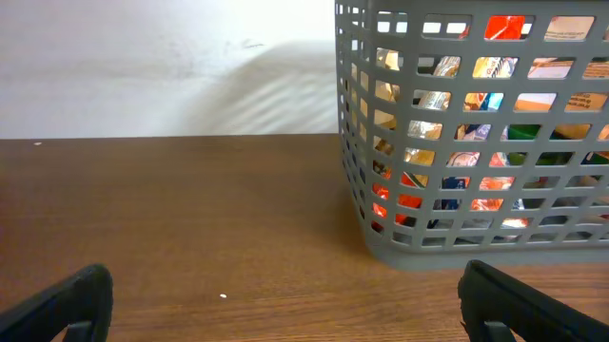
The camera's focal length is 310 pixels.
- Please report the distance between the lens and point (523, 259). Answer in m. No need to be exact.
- Roughly 0.32 meters
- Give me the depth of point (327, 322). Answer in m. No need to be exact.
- Roughly 0.27 meters
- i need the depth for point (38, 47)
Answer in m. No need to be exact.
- Roughly 0.51 meters
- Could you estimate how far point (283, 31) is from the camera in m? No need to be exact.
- Roughly 0.53 meters
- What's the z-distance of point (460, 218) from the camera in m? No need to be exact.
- Roughly 0.27 meters
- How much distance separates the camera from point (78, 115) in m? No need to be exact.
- Roughly 0.57 meters
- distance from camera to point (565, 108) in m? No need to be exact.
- Roughly 0.22 meters
